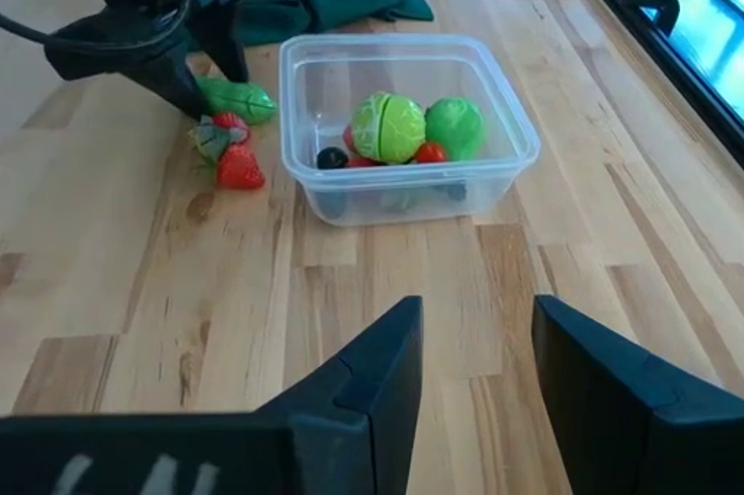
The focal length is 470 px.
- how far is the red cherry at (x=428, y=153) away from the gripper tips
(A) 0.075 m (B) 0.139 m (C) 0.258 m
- (C)
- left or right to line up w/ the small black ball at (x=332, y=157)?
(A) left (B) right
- (A)
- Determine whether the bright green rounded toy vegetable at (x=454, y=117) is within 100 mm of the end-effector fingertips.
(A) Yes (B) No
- (B)
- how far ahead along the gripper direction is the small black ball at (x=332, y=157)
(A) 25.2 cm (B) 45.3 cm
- (A)
